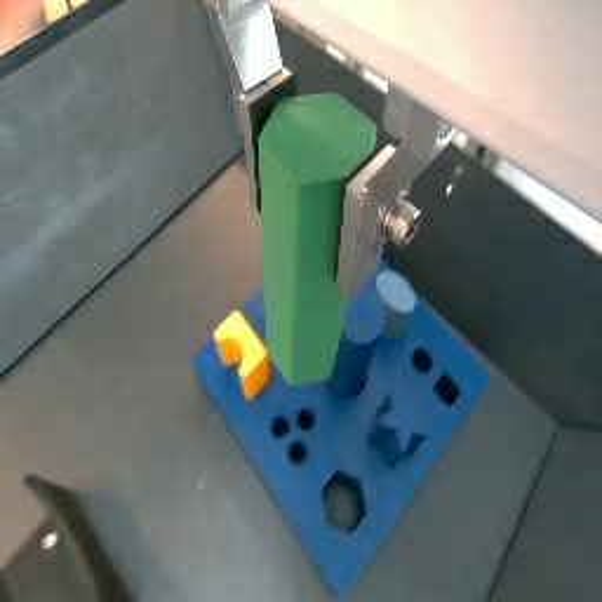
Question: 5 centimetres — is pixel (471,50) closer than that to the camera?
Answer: no

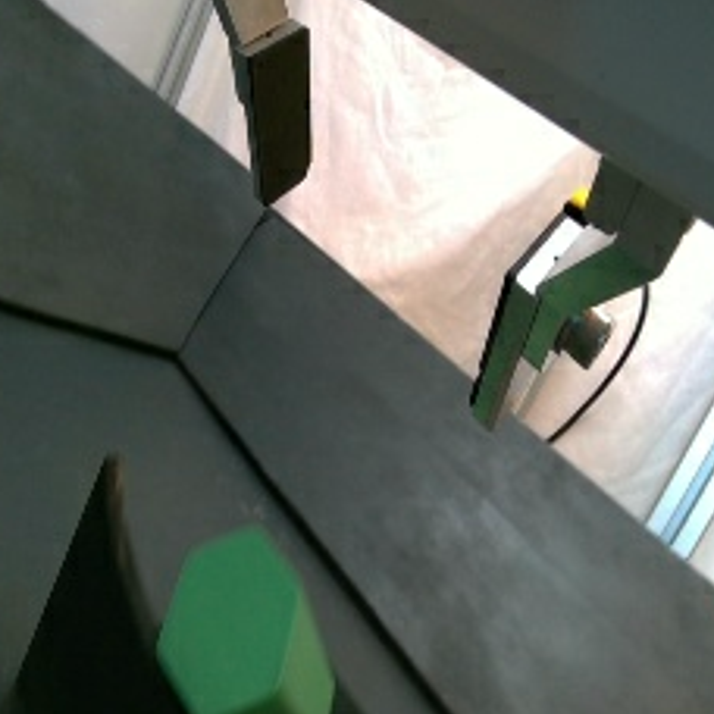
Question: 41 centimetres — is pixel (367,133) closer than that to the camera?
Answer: no

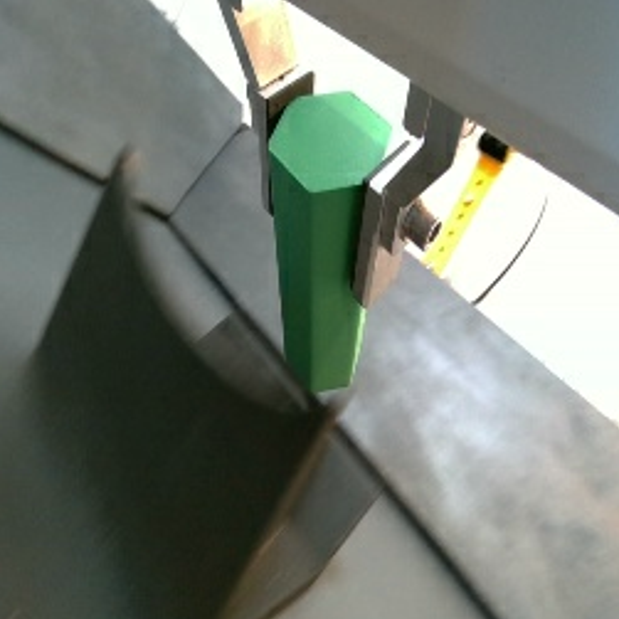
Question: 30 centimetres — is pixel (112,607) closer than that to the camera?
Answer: yes

